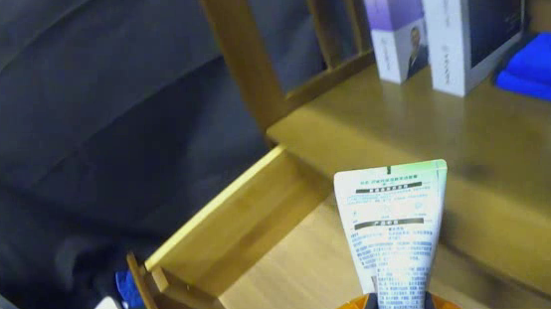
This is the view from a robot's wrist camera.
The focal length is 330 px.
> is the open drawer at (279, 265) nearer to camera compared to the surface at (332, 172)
No.
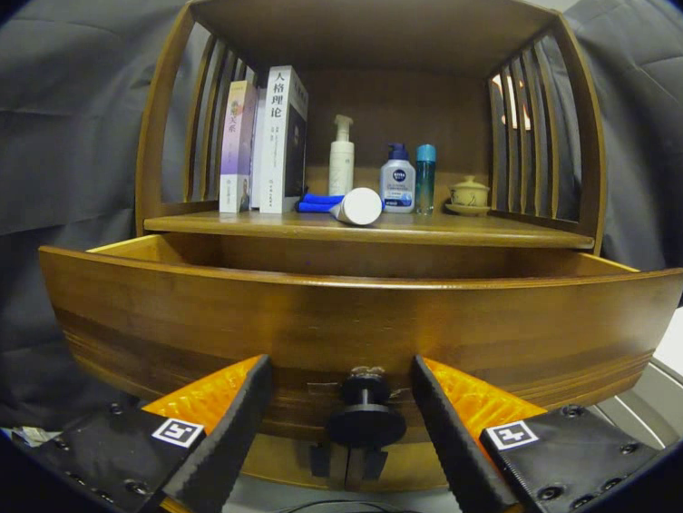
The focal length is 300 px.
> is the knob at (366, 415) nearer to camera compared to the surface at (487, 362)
Yes.
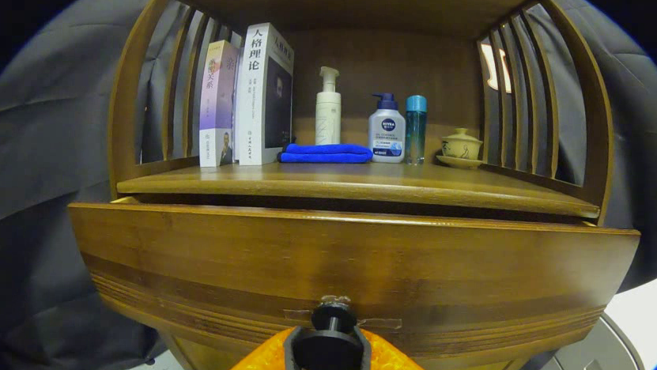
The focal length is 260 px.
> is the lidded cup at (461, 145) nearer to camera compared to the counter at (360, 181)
No.
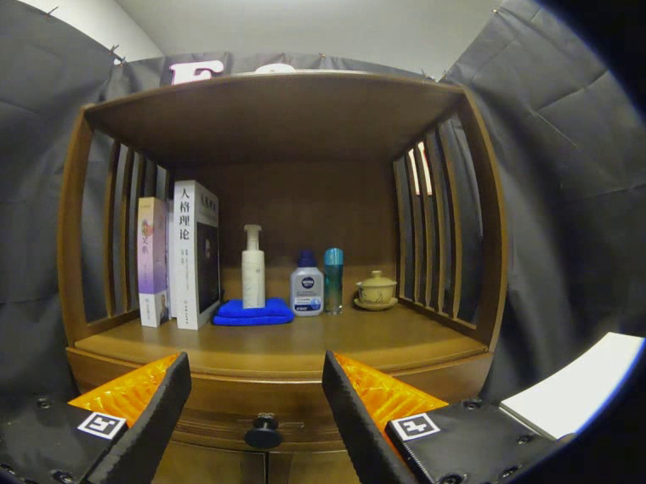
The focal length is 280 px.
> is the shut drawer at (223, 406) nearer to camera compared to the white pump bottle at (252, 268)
Yes.
